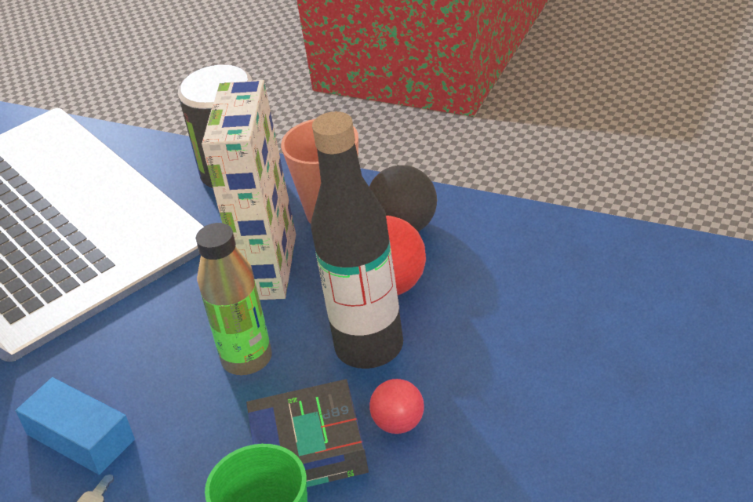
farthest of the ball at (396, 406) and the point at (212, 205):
the point at (212, 205)
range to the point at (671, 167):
2239 mm
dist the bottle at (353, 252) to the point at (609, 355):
236 mm
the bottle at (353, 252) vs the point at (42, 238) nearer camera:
the bottle at (353, 252)
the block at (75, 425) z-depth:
935 mm
